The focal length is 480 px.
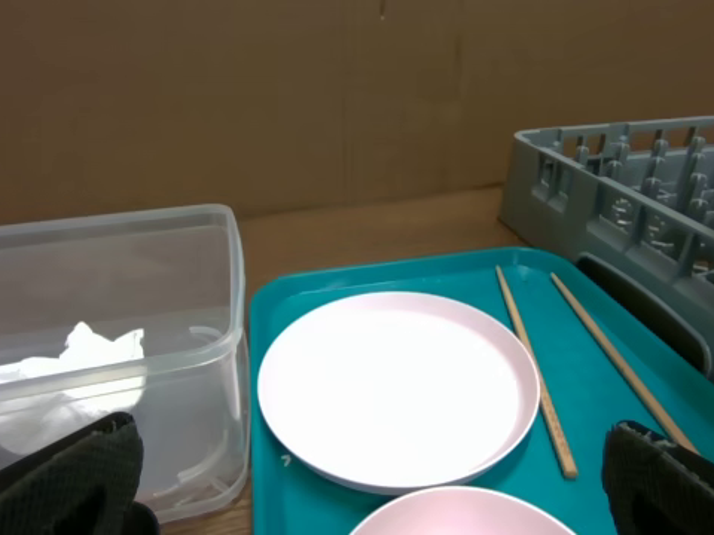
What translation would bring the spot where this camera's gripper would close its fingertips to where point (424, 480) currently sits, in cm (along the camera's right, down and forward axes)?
(3.4, 8.0, 16.1)

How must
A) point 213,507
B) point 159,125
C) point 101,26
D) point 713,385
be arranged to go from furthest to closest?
point 159,125 → point 101,26 → point 713,385 → point 213,507

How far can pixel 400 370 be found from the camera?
350 millimetres

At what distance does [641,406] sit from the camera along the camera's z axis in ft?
1.033

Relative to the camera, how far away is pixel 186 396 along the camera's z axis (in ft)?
0.756

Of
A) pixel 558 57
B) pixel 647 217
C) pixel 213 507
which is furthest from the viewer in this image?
pixel 558 57

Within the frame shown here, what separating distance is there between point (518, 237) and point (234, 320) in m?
0.399

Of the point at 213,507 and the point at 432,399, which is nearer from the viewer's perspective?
the point at 213,507

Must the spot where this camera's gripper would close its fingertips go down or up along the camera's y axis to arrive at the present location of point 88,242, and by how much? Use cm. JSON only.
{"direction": "up", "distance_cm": 5.2}

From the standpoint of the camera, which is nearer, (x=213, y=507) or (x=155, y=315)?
(x=213, y=507)

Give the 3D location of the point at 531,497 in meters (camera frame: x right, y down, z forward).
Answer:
(0.097, 0.127, 0.262)

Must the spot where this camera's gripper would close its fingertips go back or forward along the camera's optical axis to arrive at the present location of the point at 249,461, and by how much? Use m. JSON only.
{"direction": "forward", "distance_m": 0.189}

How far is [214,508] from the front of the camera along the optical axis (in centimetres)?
26.3

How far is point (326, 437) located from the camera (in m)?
0.298

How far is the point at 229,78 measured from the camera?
0.531 m

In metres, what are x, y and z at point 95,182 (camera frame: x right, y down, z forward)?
(-0.292, -0.096, 0.550)

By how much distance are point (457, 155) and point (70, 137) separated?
0.456 meters

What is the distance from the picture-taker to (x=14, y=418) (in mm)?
236

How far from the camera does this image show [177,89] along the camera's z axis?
0.525 metres

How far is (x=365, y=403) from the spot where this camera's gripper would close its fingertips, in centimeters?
23.6

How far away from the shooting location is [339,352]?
1.199ft

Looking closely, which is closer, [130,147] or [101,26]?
[101,26]

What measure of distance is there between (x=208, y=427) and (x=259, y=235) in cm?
34.0

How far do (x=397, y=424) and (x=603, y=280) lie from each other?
243mm

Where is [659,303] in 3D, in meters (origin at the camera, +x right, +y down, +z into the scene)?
(0.233, 0.028, 0.361)

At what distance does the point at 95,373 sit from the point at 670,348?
36.6 cm

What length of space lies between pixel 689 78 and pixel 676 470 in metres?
0.811
